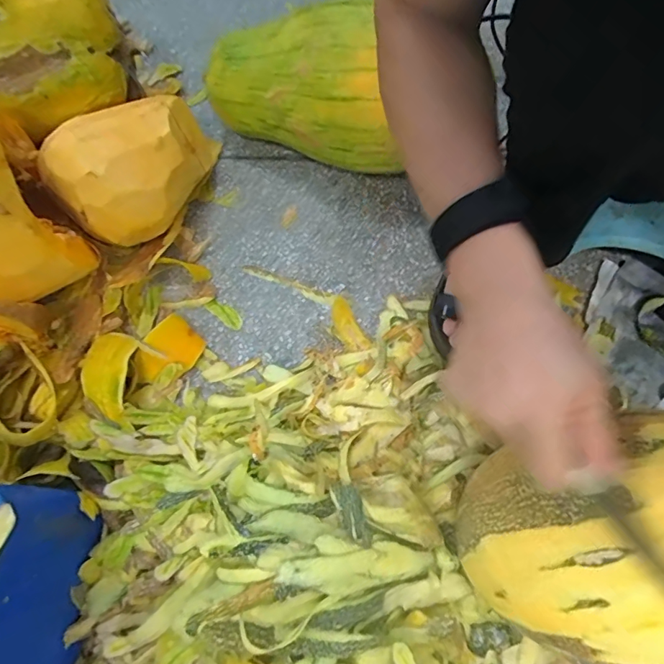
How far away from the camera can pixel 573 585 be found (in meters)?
0.28

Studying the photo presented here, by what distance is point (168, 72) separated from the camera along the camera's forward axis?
0.64 metres

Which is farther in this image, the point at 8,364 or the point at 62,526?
the point at 8,364

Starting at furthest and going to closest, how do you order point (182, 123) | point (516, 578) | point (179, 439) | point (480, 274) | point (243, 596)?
point (182, 123), point (179, 439), point (243, 596), point (516, 578), point (480, 274)

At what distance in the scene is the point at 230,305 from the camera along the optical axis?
537 mm

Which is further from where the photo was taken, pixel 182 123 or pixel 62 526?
pixel 182 123

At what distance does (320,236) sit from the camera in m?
0.57

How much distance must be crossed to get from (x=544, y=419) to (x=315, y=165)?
46.4 cm

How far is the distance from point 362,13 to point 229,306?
0.33 meters

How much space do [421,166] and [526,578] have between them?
274 mm

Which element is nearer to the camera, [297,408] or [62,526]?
[62,526]

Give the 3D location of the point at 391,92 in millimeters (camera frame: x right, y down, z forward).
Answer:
(39, -157, 306)

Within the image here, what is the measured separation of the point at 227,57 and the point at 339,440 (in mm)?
436

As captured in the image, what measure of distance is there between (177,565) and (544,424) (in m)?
0.33

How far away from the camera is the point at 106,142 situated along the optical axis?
17.70 inches

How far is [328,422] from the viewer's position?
0.46 metres

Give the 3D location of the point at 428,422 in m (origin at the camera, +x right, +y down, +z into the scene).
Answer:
(0.098, 0.093, 0.475)

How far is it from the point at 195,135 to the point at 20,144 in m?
0.18

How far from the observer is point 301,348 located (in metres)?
0.52

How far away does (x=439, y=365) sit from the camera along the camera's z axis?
19.11 inches

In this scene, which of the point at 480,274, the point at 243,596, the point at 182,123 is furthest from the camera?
the point at 182,123

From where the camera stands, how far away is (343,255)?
0.56 m

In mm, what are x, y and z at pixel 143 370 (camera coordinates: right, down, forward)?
(-198, 41, 487)
